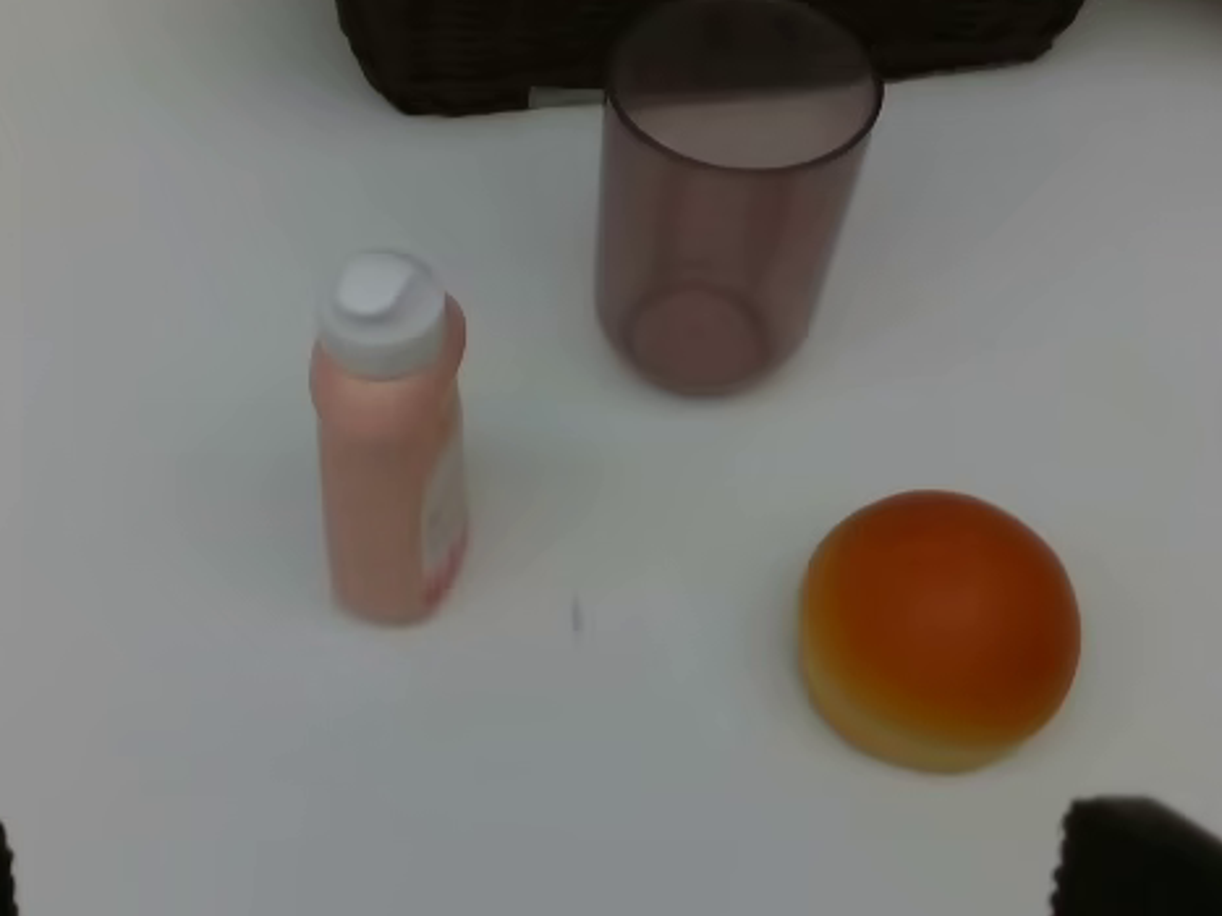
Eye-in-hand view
Would the pink bottle at column 391, row 451 be cut away before the middle if you cropped the photo bit by bit from its left side?
Answer: yes
If we want the pink bottle at column 391, row 451 and the fruit at column 938, row 629 less likely to touch, which way should the pink bottle at column 391, row 451 be nudged sideways in the picture, right or left?
Answer: left
